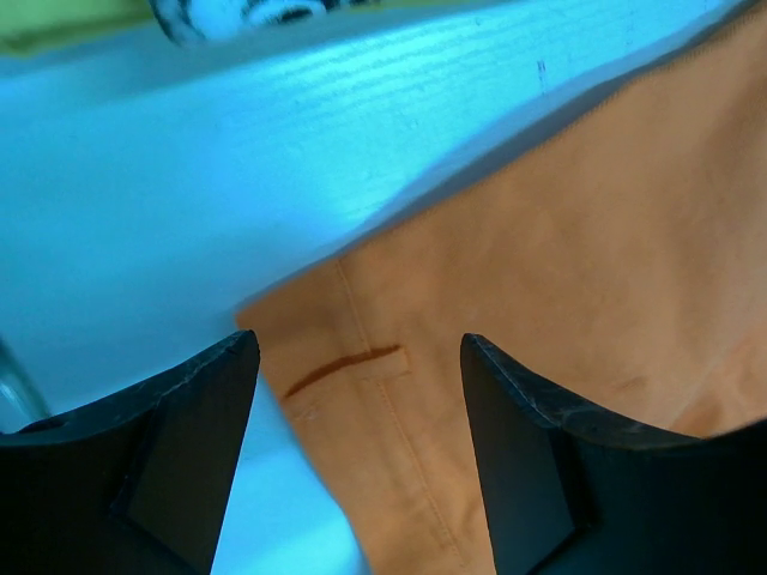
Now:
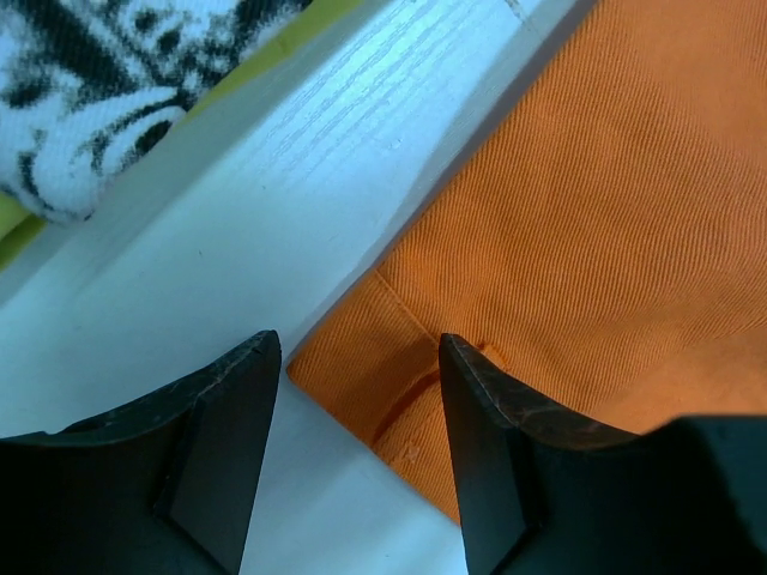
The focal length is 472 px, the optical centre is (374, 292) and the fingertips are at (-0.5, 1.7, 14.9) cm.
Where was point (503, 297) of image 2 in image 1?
[426, 316]
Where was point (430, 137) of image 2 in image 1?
[441, 134]
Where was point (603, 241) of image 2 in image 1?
[513, 299]
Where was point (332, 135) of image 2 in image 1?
[370, 91]
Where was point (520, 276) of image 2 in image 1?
[444, 304]
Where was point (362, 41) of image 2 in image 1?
[427, 31]
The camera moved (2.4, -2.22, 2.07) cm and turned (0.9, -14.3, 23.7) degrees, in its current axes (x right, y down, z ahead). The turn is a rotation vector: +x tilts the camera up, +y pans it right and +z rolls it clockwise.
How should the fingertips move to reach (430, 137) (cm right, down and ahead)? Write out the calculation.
In image 1: (441, 134)
Lens distortion: small
Without the rotation = (441, 134) rotated by (-0.9, 14.3, -23.7) degrees = (490, 95)
Shift in x = 490 - 430 = 60 px
Pixels from centre = 490 - 374 = 116 px
Depth = (focal length * move right - pixels from centre * move ahead) / shift = (472 * 2.4 - 116 * 2.07) / 60 = (1132.8 - 240.12) / 60 = 892.68 / 60 = 14.9 cm
Right of the camera = (x - centre x) * depth / focal length = (430 - 374) * 14.9 / 472 = 1.8 cm
Down from the camera = (y - centre y) * depth / focal length = (137 - 292) * 14.9 / 472 = -4.9 cm
Offset = (right, down, depth) - fingertips = (1.8, -4.9, 14.9) - (-0.5, 1.7, 14.9) = (2.3, -6.6, 0.0) cm
Between the fingers? no
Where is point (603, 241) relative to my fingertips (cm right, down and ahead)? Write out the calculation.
In image 1: (513, 299)
Lens distortion: small
Without the rotation = (513, 299) rotated by (-0.9, 14.3, -23.7) degrees = (642, 219)
Shift in x = 642 - 603 = 39 px
Pixels from centre = 642 - 374 = 268 px
Depth = (focal length * move right - pixels from centre * move ahead) / shift = (472 * 2.4 - 268 * 2.07) / 39 = (1132.8 - 554.76) / 39 = 578.04 / 39 = 14.8 cm
Right of the camera = (x - centre x) * depth / focal length = (603 - 374) * 14.8 / 472 = 7.2 cm
Down from the camera = (y - centre y) * depth / focal length = (241 - 292) * 14.8 / 472 = -1.6 cm
Offset = (right, down, depth) - fingertips = (7.2, -1.6, 14.8) - (-0.5, 1.7, 14.9) = (7.7, -3.3, -0.1) cm
Between the fingers? no
